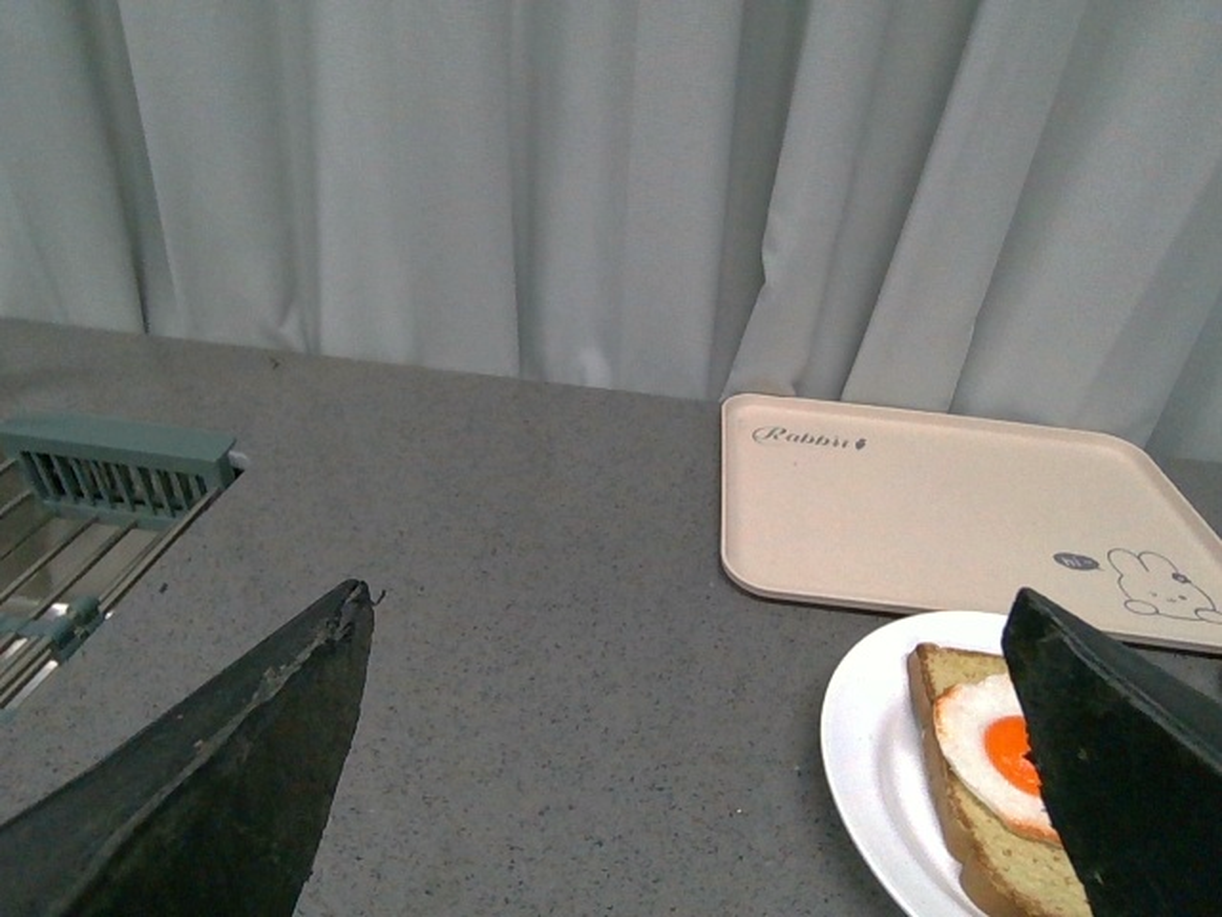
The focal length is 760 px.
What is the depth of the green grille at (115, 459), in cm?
61.2
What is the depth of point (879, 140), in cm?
58.0
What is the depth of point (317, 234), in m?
0.68
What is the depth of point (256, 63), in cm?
62.0
